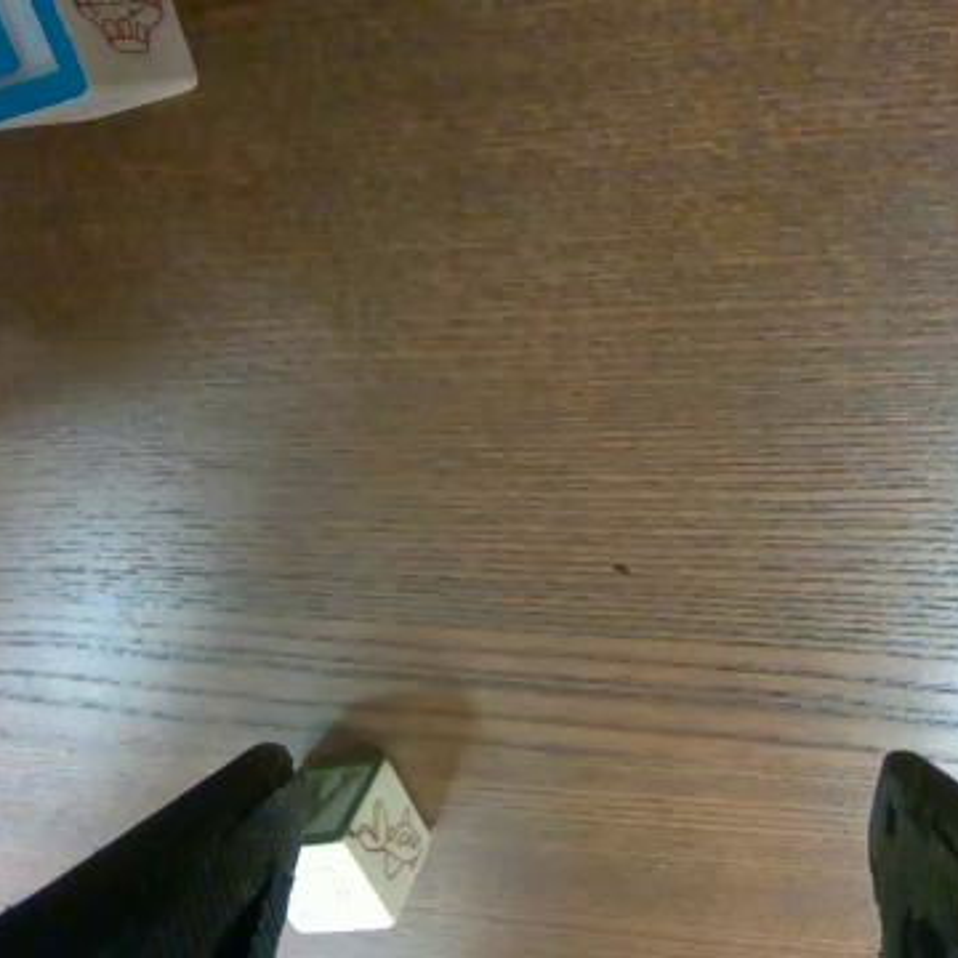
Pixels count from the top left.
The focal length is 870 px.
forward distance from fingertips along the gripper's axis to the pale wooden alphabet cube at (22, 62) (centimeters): 7.3
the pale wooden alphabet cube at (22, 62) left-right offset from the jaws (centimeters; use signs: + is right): -8.6
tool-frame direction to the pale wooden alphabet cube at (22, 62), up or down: up
